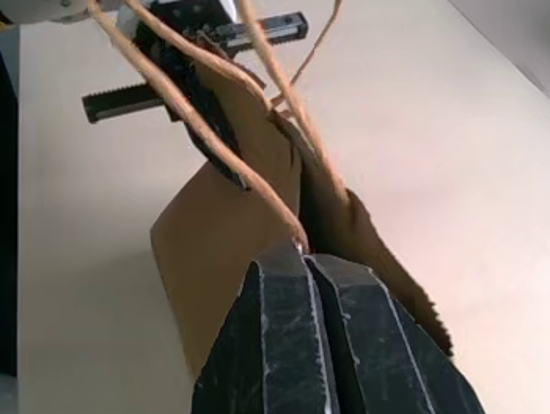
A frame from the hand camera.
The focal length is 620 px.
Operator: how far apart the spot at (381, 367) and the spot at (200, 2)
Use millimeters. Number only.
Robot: 259
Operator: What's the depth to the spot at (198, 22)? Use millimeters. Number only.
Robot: 286
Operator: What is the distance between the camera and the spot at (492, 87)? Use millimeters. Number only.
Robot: 441
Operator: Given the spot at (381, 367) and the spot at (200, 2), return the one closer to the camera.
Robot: spot at (381, 367)
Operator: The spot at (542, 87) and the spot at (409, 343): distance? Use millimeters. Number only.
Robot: 419
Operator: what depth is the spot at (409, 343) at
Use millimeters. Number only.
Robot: 69
